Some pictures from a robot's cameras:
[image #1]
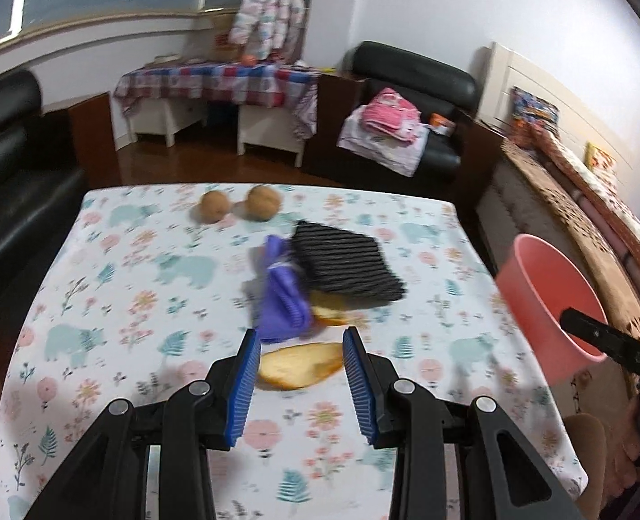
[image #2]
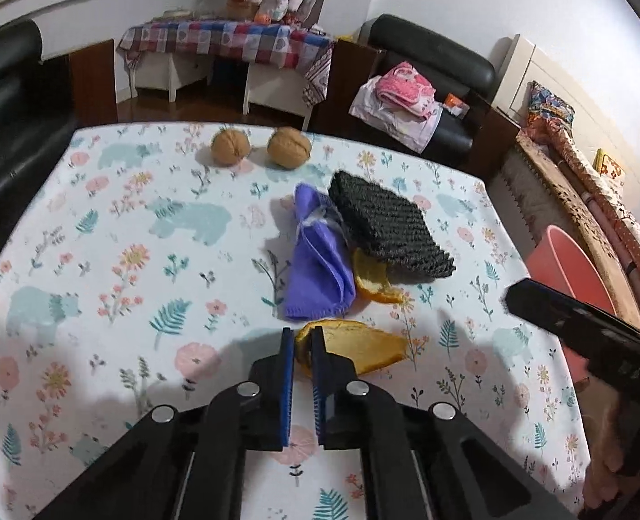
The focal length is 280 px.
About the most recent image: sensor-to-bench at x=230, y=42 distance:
99.2 centimetres.
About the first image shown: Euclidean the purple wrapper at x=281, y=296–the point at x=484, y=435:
16.6 centimetres.
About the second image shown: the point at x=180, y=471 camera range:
5.1 centimetres.
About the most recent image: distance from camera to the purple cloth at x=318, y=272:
15.5 centimetres.
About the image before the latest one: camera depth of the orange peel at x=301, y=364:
17.5 centimetres.
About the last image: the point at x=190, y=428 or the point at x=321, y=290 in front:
The point at x=190, y=428.
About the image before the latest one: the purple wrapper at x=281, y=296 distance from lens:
20.1 centimetres.
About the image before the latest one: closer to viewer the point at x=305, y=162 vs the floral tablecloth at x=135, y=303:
The floral tablecloth at x=135, y=303.
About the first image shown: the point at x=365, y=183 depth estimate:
134.9 centimetres.
